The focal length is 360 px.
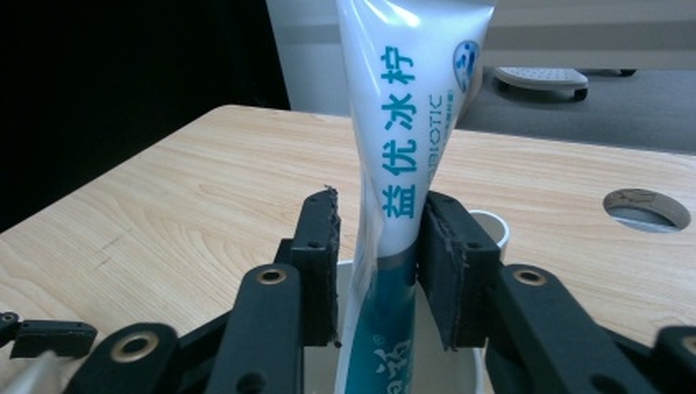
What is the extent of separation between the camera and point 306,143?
42.5 cm

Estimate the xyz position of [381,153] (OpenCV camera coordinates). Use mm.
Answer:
(7, -9, 77)

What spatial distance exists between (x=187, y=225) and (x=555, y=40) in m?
1.235

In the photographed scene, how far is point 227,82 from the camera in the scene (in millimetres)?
1442

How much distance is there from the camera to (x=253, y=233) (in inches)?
12.16

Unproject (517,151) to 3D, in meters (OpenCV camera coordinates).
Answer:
(0.163, -0.043, 0.341)

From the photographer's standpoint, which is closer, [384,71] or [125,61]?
[384,71]

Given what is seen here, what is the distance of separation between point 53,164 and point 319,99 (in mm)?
998

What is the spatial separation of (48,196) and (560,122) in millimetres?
1977

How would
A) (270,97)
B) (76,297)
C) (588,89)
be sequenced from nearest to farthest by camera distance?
1. (76,297)
2. (270,97)
3. (588,89)

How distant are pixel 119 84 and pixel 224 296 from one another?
1309 mm

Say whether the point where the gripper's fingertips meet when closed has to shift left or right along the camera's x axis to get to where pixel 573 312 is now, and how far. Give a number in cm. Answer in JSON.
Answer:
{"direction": "right", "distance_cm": 3.0}

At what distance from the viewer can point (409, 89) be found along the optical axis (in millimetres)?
74

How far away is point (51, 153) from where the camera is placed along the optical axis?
119.6cm

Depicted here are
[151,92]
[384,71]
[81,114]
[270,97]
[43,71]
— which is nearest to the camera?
[384,71]

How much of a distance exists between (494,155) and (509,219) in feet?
0.303

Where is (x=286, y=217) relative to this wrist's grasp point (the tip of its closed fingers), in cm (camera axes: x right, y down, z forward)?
(-6.3, 1.2, 20.7)

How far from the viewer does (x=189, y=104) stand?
4.728ft

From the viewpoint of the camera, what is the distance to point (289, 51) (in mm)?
1471

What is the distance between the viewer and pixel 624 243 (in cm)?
23.7

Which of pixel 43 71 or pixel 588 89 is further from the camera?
pixel 588 89

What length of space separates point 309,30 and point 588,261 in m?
1.354

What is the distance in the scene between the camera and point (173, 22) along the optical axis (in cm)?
130.1

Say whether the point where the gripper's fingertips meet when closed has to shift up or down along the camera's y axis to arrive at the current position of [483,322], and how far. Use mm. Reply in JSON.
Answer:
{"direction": "down", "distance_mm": 20}

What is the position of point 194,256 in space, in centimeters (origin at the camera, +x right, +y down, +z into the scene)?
(-12.8, 5.0, 29.8)

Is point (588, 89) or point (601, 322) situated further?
point (588, 89)

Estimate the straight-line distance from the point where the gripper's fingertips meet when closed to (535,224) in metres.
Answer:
0.201
